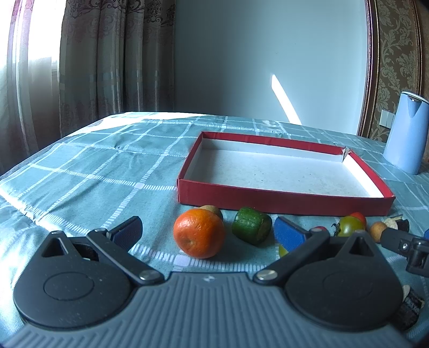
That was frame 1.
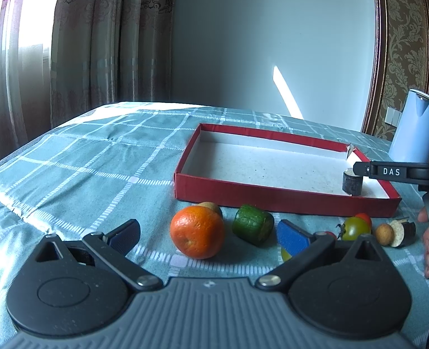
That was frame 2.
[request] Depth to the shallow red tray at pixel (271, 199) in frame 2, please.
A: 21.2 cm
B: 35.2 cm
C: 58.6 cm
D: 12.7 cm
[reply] A
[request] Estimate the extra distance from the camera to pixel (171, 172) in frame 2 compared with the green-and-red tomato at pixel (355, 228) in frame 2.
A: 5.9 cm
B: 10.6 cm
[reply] B
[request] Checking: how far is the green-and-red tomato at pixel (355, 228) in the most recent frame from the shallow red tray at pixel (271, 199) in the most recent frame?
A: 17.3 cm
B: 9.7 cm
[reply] B
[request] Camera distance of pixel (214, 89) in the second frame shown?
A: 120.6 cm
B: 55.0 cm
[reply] A
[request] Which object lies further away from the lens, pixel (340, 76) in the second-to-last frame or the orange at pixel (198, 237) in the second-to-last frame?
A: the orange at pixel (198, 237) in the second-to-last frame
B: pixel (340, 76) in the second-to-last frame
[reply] B
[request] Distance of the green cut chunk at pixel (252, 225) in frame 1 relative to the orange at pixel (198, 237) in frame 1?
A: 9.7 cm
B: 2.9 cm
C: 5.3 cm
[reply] C
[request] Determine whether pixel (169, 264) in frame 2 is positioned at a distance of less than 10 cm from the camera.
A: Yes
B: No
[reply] B
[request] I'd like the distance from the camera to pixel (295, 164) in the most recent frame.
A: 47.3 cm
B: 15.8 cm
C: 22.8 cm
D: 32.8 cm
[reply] D
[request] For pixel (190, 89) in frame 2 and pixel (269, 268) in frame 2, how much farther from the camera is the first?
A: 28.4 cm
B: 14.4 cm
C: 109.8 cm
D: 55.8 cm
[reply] C
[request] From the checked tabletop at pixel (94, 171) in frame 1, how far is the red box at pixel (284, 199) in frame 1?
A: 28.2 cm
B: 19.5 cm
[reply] A
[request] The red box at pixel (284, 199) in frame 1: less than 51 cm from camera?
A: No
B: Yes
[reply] B
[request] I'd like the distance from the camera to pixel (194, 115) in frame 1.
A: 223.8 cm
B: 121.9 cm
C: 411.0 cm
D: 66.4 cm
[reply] D
